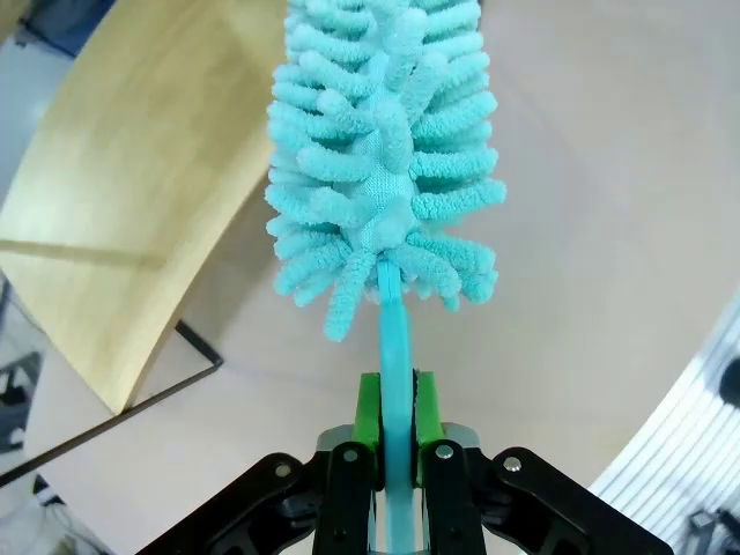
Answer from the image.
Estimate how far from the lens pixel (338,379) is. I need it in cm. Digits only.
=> 39
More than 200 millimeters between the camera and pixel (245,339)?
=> yes
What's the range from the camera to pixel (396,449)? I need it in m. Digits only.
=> 0.12
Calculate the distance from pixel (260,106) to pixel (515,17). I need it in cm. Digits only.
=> 29
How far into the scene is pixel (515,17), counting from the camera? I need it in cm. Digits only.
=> 34
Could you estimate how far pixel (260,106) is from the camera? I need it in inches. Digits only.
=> 8
